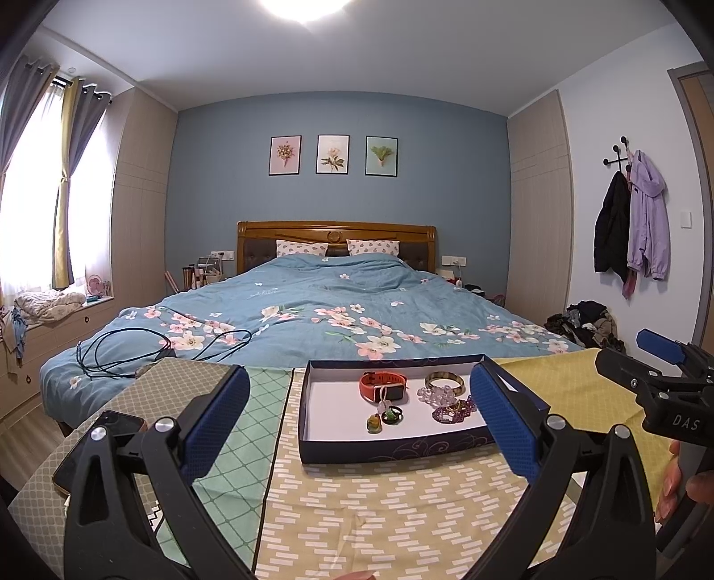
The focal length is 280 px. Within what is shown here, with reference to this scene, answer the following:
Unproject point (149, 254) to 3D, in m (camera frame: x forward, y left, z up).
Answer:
(2.137, 2.090, 0.334)

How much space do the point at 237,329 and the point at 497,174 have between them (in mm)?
2754

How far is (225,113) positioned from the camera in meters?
2.197

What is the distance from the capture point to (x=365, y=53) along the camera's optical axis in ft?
5.164

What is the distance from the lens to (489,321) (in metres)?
1.080

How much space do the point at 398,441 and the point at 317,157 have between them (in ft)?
8.348

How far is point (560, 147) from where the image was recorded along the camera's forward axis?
1593mm

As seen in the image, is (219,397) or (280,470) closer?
(219,397)

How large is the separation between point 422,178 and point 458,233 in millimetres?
636

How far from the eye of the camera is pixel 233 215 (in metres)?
2.390

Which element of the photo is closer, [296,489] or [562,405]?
[296,489]

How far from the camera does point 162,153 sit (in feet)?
6.747

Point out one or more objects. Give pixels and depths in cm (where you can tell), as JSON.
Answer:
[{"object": "dark phone", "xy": [72, 461]}, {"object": "white floor", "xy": [336, 416], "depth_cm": 31.3}, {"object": "blue floral duvet", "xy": [321, 312], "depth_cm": 90.3}]

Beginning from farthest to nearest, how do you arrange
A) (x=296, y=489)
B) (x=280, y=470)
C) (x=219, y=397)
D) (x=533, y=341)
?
(x=533, y=341) → (x=280, y=470) → (x=296, y=489) → (x=219, y=397)

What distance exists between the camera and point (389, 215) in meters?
2.464

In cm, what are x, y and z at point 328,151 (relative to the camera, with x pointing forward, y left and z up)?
(233.3, 29.2, 127.4)

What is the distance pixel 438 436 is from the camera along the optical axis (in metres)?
0.238

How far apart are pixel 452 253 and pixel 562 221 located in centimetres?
112.1
